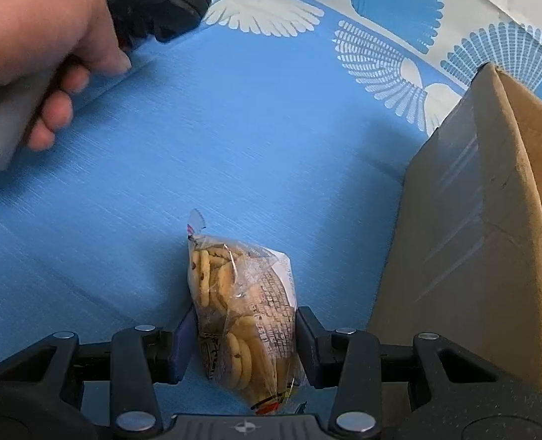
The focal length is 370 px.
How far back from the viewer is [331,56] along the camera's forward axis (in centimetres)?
42.9

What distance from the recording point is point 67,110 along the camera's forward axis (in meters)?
0.156

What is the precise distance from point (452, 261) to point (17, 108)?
20.3 centimetres

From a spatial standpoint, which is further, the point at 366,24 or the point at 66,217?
the point at 366,24

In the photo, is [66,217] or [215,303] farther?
[66,217]

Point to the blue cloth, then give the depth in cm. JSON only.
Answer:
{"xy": [201, 141], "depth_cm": 26.1}

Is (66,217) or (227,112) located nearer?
(66,217)

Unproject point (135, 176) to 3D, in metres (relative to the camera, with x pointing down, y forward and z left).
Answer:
(-0.027, 0.223, 0.085)

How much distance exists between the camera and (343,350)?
96 millimetres

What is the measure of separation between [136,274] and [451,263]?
15.6cm

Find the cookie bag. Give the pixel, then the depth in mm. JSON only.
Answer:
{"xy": [246, 316], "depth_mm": 116}

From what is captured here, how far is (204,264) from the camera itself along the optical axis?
127mm

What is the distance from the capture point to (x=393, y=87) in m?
0.432

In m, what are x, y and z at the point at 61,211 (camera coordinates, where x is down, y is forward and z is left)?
(-0.005, 0.190, 0.120)

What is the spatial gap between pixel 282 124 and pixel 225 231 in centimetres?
12.7

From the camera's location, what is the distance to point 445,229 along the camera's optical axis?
0.602 ft

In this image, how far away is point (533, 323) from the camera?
0.276ft

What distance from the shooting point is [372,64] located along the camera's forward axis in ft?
1.443

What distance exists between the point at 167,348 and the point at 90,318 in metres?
0.091
